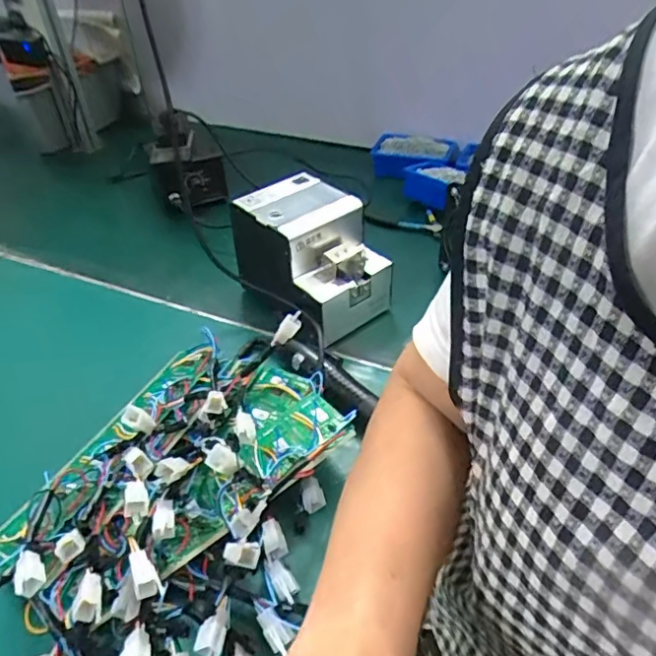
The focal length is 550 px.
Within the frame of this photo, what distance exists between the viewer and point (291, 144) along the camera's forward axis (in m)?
1.20

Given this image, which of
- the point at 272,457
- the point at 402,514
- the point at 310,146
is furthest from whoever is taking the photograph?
the point at 310,146

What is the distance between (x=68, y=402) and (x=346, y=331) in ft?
2.16

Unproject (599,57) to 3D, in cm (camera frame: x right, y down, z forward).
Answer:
(11.7, -11.7, 23.8)

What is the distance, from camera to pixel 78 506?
1.669ft

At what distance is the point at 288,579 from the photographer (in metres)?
0.47

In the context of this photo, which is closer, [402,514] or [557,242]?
[557,242]

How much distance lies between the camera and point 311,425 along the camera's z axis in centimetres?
54.9

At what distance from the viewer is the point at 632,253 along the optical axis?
0.20m

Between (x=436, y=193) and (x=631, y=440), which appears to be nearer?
(x=631, y=440)

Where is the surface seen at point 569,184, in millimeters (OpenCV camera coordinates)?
(99, -59, 225)

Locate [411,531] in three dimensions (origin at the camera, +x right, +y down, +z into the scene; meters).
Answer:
(0.040, 0.099, 0.267)

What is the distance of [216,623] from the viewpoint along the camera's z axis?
0.41 meters

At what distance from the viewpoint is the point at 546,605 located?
9.37 inches

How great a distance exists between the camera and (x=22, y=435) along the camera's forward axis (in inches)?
41.78

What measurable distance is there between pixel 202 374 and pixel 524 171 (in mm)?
462

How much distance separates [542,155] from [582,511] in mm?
151

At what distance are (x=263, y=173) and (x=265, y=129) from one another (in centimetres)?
9.4

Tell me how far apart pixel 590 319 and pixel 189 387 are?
485 mm

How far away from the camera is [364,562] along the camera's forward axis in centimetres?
25.3

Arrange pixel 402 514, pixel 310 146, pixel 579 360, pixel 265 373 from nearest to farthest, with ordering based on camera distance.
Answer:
pixel 579 360 → pixel 402 514 → pixel 265 373 → pixel 310 146

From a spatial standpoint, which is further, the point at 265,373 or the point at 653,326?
the point at 265,373

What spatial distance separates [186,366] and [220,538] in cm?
23.8
